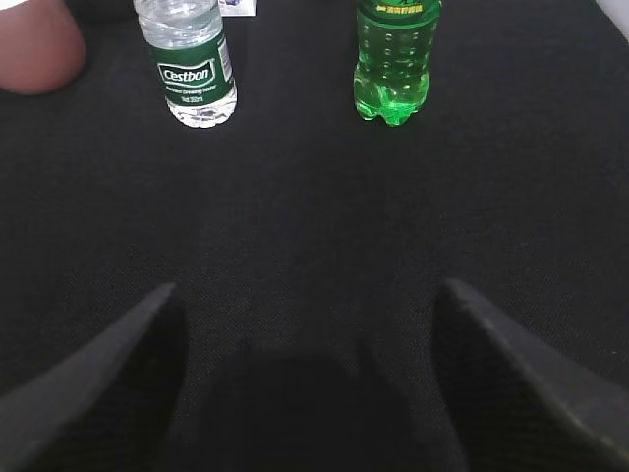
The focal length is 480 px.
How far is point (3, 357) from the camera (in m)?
0.290
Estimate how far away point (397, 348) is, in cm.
28.3
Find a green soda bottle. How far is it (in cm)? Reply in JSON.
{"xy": [396, 29], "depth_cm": 32.3}
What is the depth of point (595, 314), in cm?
29.0
